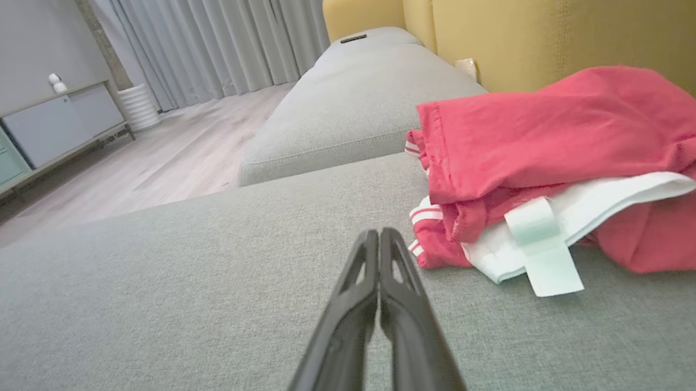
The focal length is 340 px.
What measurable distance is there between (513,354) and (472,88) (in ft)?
2.194

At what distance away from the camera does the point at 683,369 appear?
0.451 ft

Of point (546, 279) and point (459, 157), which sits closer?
point (546, 279)

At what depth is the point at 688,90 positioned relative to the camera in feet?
1.628

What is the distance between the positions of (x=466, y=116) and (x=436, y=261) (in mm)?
111

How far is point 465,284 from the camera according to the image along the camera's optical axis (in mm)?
209

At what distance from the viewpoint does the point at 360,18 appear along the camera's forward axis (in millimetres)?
2670

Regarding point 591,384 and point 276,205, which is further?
point 276,205

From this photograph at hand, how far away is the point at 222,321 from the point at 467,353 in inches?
6.32

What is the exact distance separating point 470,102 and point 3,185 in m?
2.554

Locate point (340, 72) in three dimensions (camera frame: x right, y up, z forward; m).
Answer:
(-0.021, 0.383, 1.100)

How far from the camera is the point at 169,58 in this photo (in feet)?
12.238

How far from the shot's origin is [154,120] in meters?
3.290

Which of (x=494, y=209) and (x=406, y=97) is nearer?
(x=494, y=209)

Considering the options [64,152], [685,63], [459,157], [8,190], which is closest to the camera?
[459,157]

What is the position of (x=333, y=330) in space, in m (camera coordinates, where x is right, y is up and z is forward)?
(-0.003, -0.028, 0.069)

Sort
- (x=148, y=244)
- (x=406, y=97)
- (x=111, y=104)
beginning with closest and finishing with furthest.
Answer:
(x=148, y=244) < (x=406, y=97) < (x=111, y=104)

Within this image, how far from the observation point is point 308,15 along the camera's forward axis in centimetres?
347.3

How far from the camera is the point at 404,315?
0.070 metres

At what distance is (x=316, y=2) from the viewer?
3415 mm

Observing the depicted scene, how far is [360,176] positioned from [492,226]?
0.199 meters

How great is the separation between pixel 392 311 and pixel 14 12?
3.613 meters

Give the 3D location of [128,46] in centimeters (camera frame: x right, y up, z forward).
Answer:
(-218.7, 149.1, 363.2)
